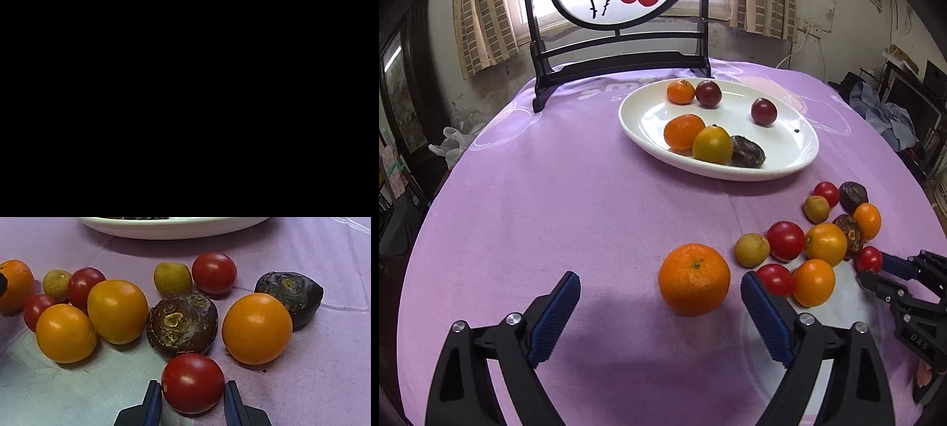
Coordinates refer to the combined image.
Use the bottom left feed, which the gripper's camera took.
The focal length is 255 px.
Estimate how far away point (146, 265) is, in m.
0.202
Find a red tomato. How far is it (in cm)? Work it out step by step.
Pixel: (192, 382)
Edge pixels: (163, 389), (223, 376)
Apparent size = √((223 - 163)² + (389 - 376)²) = 61 px
True size ≈ 2.9 cm
Depth = focal length · true size / apparent size = 255 · 2.9 / 61 = 12.1 cm
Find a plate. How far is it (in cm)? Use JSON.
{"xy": [187, 230], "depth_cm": 18.6}
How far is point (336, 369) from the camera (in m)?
0.136
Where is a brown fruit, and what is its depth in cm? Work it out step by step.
Pixel: (182, 323)
Edge pixels: (146, 328), (217, 322)
Apparent size = √((217 - 146)² + (328 - 322)²) = 71 px
True size ≈ 4.0 cm
Depth = focal length · true size / apparent size = 255 · 4.0 / 71 = 14.4 cm
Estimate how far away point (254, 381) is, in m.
0.134
